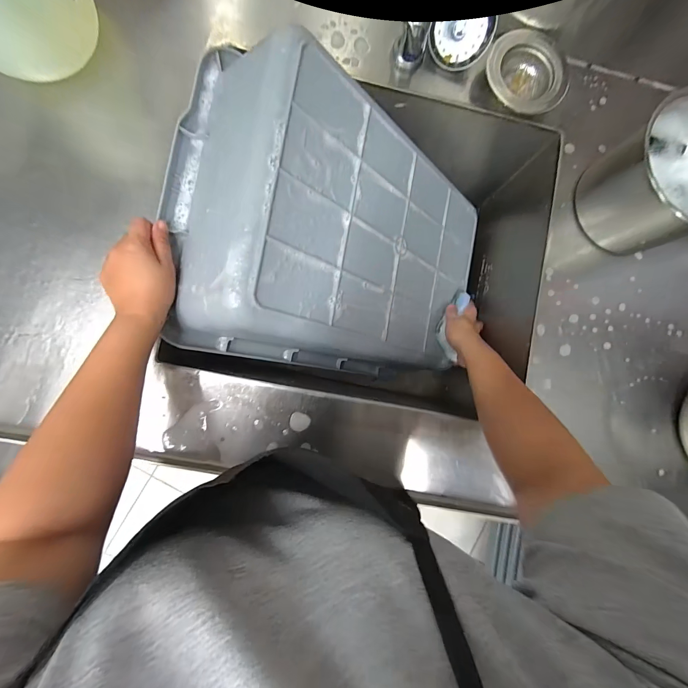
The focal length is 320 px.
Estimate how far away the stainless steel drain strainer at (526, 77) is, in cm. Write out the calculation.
Edge pixels: (526, 28), (526, 115)
Physical size ≈ 11.6 cm
Apparent size = 115 − 28 = 87 px
Distance = focal length × physical size / apparent size = 320 × 11.6 / 87 = 42.7 cm
